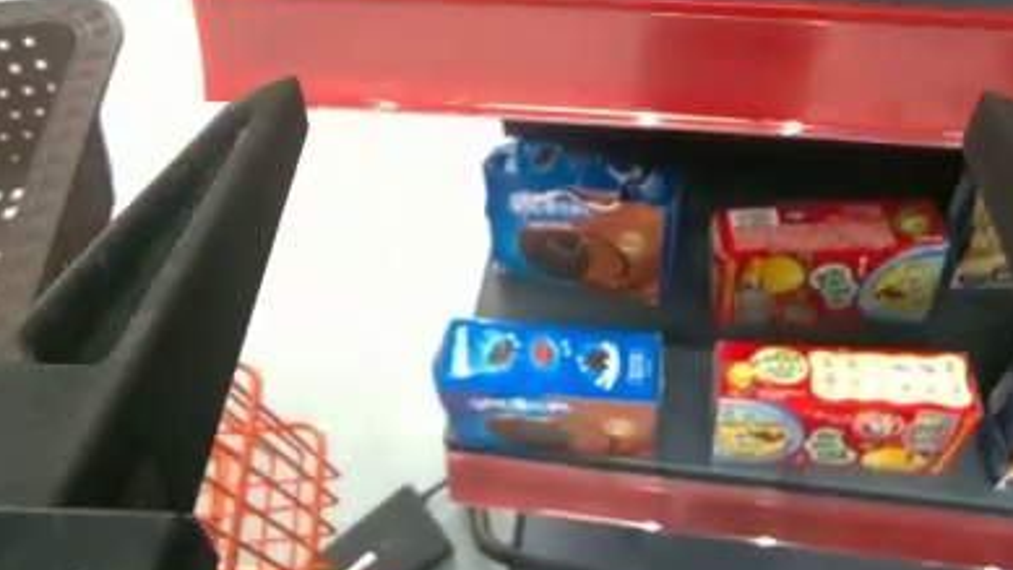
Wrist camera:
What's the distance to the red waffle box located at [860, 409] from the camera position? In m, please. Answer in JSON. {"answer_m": 0.474}
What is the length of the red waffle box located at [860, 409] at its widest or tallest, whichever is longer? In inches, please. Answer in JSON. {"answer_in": 5.6}
